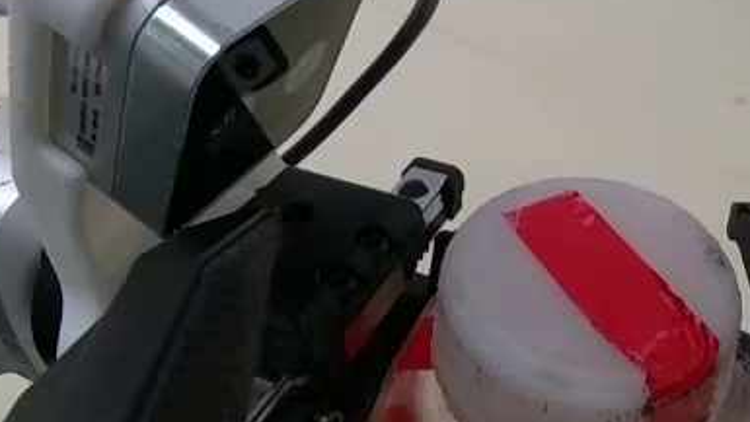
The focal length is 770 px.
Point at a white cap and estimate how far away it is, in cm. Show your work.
Location: (587, 323)
Edges: (437, 318), (736, 348)
Apparent span = sqrt((736 - 437)**2 + (348 - 318)**2) = 301 px
Physical span ~ 3.8 cm
Distance = focal length * physical span / apparent span = 770 * 3.8 / 301 = 9.7 cm
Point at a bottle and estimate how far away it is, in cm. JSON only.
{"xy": [569, 384], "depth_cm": 8.8}
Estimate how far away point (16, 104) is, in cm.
10.3
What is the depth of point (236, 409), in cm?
8.1
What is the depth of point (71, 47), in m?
0.09
